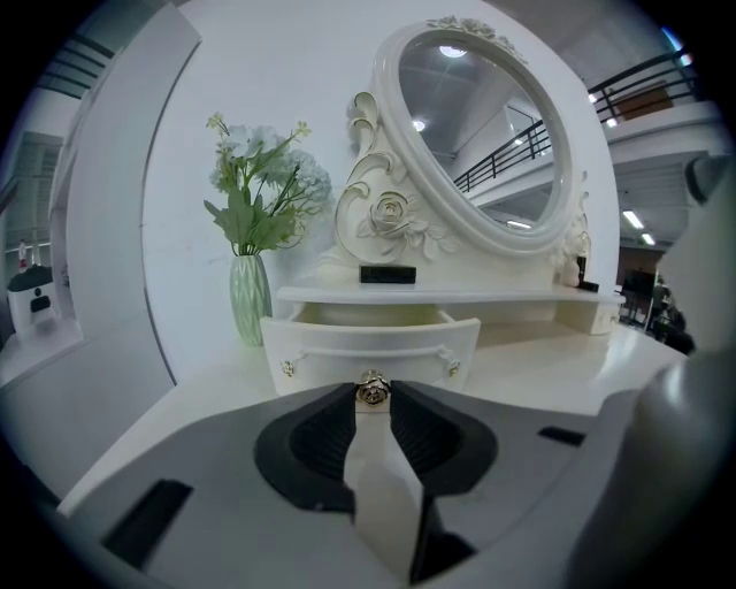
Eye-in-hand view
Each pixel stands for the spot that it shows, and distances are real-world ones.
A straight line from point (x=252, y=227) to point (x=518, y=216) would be 47.6 centimeters long.
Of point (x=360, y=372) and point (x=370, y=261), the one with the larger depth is point (x=370, y=261).
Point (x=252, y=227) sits 17.2 centimeters from the camera.
